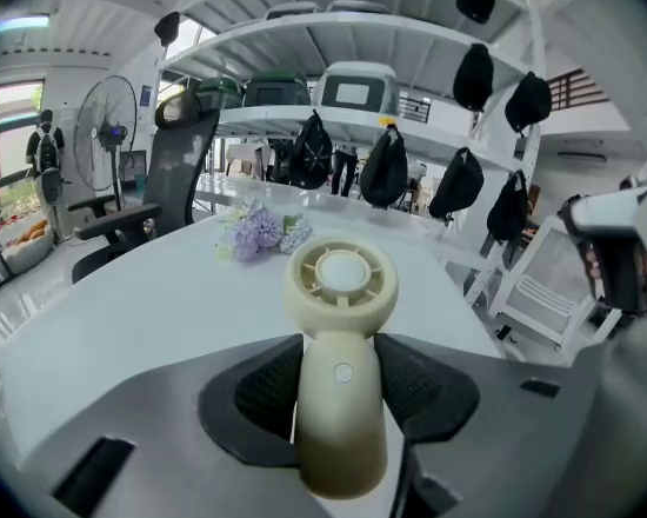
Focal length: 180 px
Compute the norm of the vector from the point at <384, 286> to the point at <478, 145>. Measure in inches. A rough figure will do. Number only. 28
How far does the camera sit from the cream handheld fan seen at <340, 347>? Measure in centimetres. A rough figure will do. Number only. 8
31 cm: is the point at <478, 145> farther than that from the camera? Yes.
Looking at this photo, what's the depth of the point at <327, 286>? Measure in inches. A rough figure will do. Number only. 4
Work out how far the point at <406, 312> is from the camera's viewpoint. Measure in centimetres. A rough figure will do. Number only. 23
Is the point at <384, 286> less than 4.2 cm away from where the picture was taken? No.
